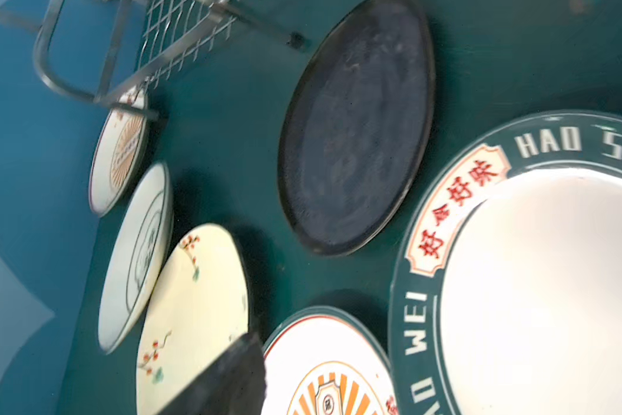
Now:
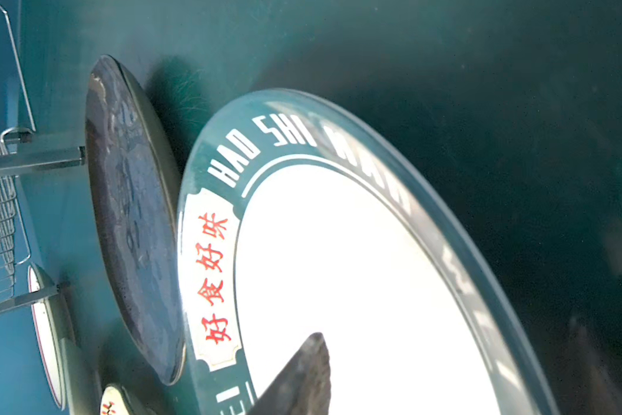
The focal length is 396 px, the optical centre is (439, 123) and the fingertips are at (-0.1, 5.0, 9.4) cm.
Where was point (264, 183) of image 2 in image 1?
[559, 169]
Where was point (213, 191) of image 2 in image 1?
[504, 151]
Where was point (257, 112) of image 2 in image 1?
[617, 130]
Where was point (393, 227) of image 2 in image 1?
out of view
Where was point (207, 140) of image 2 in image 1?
[540, 121]
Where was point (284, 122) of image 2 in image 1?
out of view
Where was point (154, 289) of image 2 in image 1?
[334, 177]
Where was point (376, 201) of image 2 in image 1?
out of view
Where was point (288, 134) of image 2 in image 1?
out of view
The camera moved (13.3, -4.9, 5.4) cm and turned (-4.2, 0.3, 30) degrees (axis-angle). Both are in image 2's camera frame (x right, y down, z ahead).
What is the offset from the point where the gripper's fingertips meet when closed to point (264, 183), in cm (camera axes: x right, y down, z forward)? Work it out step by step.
Same point in image 1: (559, 169)
Lens distortion: small
With the camera's turn undone = (559, 169) rotated by (4.2, -0.3, -30) degrees = (556, 76)
Disparity in x = 556 - 264 = 292 px
Pixels from centre = 556 - 439 = 117 px
Depth = (focal length · move right - pixels from centre · move ahead) / disparity = (396 · 13.3 - 117 · 5.4) / 292 = (5266.8 - 631.8) / 292 = 4635 / 292 = 15.9 cm
Right of the camera = (x - centre x) · depth / focal length = (264 - 439) · 15.9 / 396 = -7.0 cm
Down from the camera = (y - centre y) · depth / focal length = (183 - 123) · 15.9 / 396 = 2.4 cm
Offset = (right, down, depth) - fingertips = (-7.0, 2.4, 15.9) - (-0.1, 5.0, 9.4) = (-6.9, -2.6, 6.5) cm
Would the fingertips close on that exact spot? no
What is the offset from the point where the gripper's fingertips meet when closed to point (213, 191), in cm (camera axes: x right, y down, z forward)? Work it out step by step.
Same point in image 1: (504, 151)
Lens distortion: small
With the camera's turn undone = (504, 151) rotated by (4.2, -0.3, -30) degrees = (500, 88)
Disparity in x = 500 - 213 = 287 px
Pixels from centre = 500 - 439 = 61 px
Depth = (focal length · move right - pixels from centre · move ahead) / disparity = (396 · 13.3 - 61 · 5.4) / 287 = (5266.8 - 329.4) / 287 = 4937.4 / 287 = 17.2 cm
Right of the camera ≈ -9.9 cm
Down from the camera ≈ 2.8 cm
Offset = (right, down, depth) - fingertips = (-9.9, 2.8, 17.2) - (-0.1, 5.0, 9.4) = (-9.8, -2.2, 7.8) cm
Would the fingertips close on that exact spot? no
